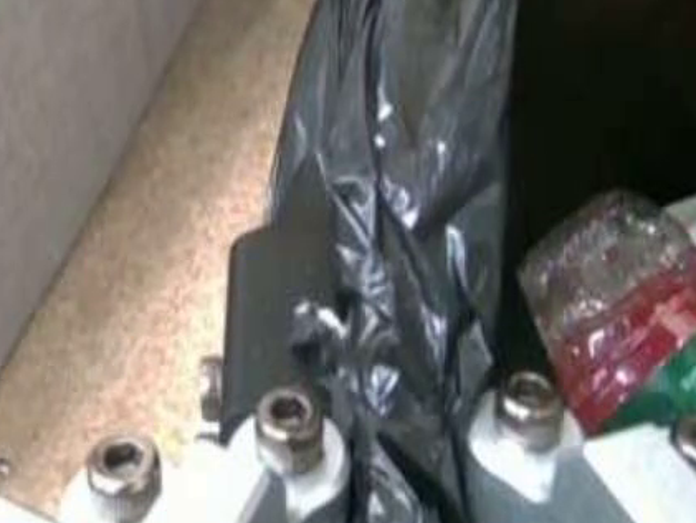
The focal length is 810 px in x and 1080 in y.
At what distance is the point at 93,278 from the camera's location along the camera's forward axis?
550 millimetres

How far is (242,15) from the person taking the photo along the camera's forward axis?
2.212ft

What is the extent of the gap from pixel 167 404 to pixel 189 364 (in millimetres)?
24

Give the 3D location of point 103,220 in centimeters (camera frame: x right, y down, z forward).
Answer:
(-18.2, -2.2, 57.7)

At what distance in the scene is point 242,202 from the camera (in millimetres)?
566

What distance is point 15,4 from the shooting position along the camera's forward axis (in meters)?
0.454

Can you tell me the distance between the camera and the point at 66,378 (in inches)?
20.04

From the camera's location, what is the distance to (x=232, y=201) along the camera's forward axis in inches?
22.34

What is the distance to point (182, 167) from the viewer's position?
59.2 cm

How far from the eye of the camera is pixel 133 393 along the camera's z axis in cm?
49.1

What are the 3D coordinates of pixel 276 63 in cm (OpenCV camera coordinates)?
(-5.8, -11.9, 63.8)

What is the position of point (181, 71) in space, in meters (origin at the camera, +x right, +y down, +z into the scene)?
(-0.139, -0.117, 0.648)

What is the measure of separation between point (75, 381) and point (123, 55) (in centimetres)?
18.8

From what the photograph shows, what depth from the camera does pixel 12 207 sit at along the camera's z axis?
0.492 m

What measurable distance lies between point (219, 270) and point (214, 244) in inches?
0.83
